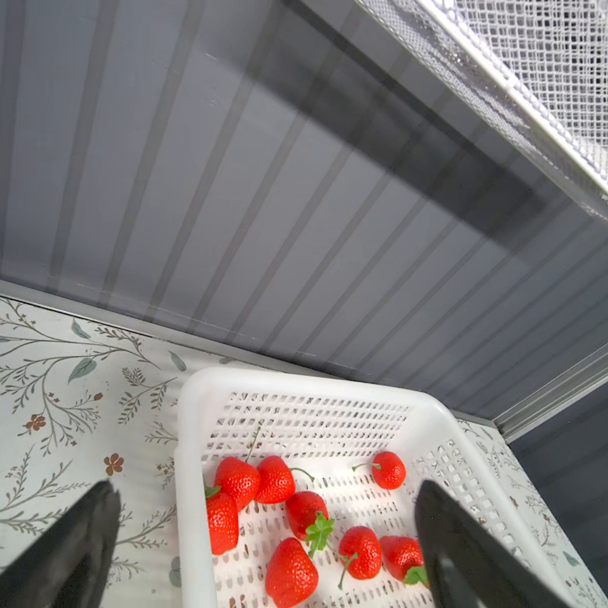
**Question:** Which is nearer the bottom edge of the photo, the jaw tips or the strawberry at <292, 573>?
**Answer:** The strawberry at <292, 573>

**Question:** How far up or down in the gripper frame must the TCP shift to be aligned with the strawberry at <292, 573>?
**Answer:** 20.3cm down

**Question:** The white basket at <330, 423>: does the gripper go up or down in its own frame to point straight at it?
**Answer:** Down

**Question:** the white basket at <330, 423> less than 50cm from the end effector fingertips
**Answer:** Yes

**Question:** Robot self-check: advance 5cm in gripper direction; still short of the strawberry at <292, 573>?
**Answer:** Yes

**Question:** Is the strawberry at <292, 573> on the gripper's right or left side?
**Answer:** right

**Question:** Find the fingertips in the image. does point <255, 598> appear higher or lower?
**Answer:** Lower

